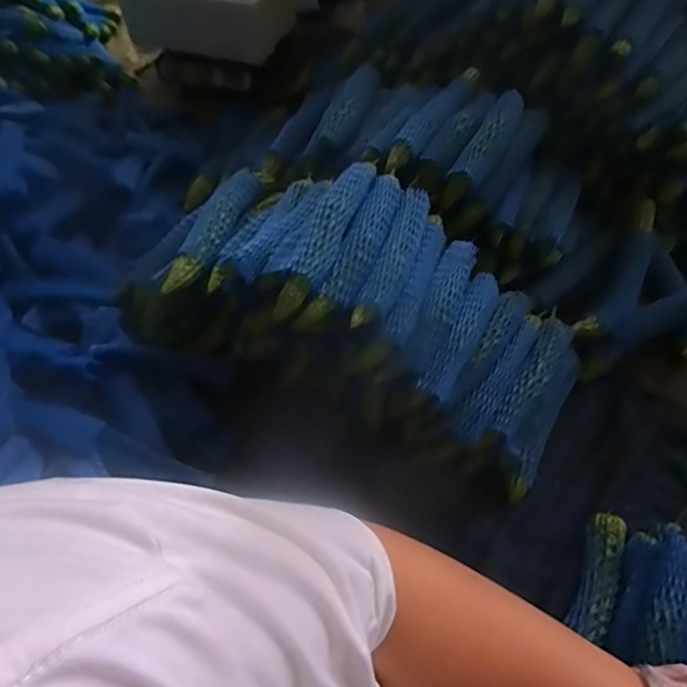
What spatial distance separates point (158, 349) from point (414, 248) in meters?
0.464

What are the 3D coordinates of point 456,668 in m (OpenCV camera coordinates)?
(0.059, 0.171, 0.270)

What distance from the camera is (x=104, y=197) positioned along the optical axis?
1011mm

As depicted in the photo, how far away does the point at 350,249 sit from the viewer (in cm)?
71.7

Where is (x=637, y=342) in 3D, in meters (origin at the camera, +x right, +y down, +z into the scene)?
(0.509, -0.002, 0.890)

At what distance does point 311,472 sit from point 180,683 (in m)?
0.719

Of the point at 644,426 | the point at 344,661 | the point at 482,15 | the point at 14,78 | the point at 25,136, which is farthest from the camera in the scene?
the point at 14,78

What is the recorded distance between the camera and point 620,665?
28.7 cm

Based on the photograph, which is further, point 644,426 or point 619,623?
point 644,426

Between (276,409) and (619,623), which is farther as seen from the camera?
(276,409)

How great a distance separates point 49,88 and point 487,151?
1.115 m

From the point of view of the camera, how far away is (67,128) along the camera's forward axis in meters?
1.136

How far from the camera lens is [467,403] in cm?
75.1

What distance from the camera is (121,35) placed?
1.571 metres

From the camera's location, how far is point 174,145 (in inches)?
45.56

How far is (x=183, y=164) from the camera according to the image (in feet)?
3.669

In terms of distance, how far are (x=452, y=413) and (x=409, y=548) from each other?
0.480 meters

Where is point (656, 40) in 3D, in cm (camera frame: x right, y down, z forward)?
(57.4, -55.6, 94.3)

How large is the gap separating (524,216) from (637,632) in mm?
647

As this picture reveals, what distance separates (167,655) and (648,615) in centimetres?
69.4

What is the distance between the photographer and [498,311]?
795 millimetres

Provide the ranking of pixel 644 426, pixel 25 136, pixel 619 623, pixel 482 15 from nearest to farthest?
pixel 619 623 → pixel 644 426 → pixel 482 15 → pixel 25 136

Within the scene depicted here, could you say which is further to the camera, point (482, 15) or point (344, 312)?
point (482, 15)
